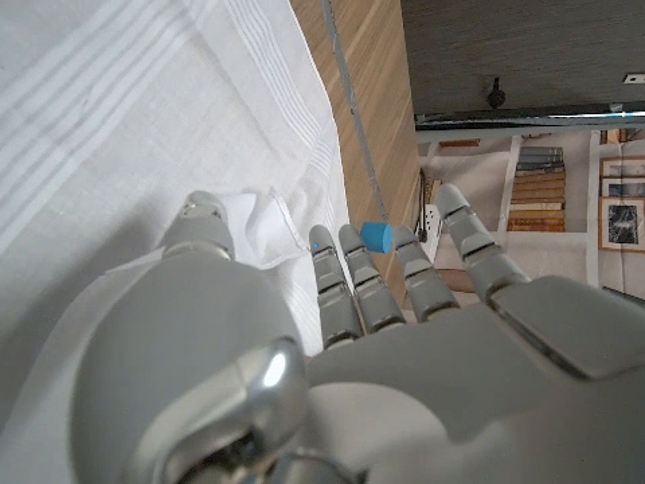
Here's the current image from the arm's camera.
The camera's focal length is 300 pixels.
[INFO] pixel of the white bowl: not in frame
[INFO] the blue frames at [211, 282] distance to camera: blue frames not visible
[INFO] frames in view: Y
